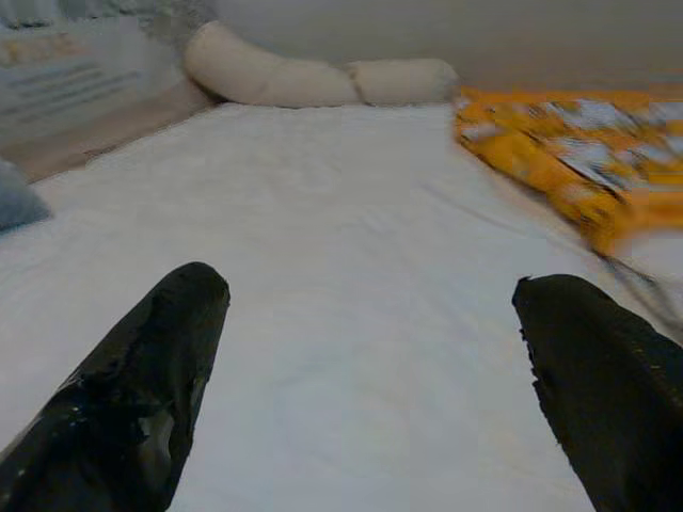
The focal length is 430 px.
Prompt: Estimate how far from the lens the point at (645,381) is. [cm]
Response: 6.2 cm

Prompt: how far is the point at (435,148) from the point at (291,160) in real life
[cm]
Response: 28.2 cm

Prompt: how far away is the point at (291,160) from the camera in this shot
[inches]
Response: 32.8 in

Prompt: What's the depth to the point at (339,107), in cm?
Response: 116.9 cm

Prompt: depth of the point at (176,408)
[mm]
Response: 72 mm

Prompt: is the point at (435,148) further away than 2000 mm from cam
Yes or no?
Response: No

